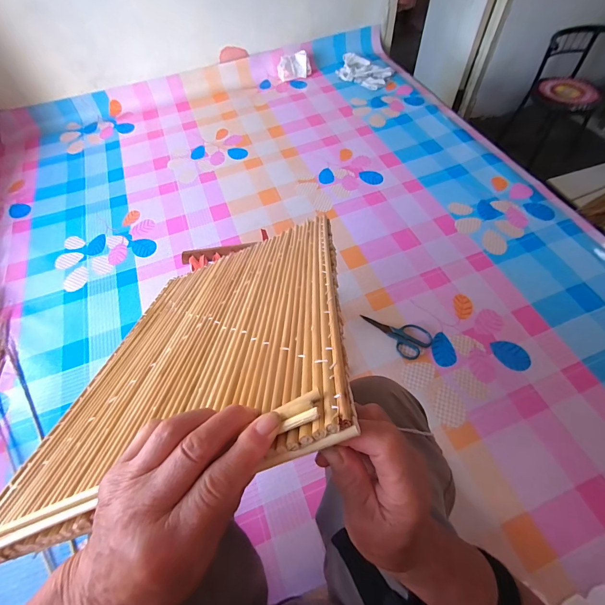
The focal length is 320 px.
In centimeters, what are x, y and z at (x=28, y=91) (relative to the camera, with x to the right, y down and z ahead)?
(-103.9, -79.9, 121.6)

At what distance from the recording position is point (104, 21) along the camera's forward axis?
3.644 ft

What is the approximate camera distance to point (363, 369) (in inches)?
30.08

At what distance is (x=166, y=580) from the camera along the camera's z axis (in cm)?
15.5

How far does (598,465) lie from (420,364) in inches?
14.44

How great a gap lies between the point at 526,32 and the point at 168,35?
168.5 cm

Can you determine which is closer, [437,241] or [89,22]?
[437,241]

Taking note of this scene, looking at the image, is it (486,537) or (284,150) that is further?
(284,150)

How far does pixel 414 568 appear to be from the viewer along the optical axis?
0.710 ft

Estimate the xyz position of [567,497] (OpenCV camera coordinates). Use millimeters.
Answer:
(505, 372, 611)

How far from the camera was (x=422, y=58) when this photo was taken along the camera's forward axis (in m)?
2.038

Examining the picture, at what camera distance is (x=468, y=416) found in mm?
710

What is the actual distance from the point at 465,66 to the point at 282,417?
2.292 m

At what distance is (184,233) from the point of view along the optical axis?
102.9 centimetres

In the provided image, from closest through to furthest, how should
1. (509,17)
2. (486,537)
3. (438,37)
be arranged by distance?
1. (486,537)
2. (509,17)
3. (438,37)

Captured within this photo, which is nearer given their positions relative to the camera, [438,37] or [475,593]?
[475,593]

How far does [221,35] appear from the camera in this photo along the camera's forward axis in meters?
1.295

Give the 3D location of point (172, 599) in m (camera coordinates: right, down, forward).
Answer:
(-0.068, 0.155, 0.167)

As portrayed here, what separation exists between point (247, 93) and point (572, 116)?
175.4cm

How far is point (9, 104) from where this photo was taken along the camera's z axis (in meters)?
1.230

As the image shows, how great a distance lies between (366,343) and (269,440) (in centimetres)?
63.8

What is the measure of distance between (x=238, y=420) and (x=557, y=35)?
7.754ft

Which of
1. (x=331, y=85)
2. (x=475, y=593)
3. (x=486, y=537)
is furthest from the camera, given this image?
(x=331, y=85)
